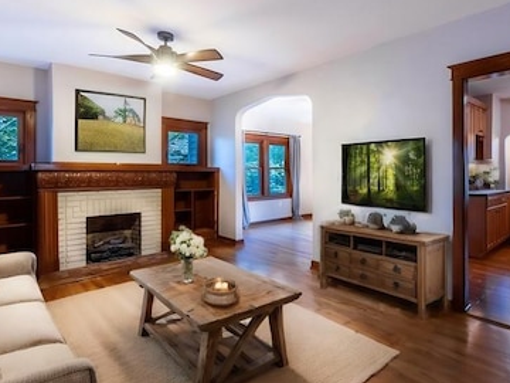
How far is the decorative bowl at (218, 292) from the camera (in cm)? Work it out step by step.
Edges: (202, 295), (238, 295)
Physical span: about 22.0 cm
Apparent span = 238 - 202 = 36 px
Focal length: about 340 px
Distance from the camera = focal length * physical span / apparent span = 340 * 22.0 / 36 = 207.8 cm
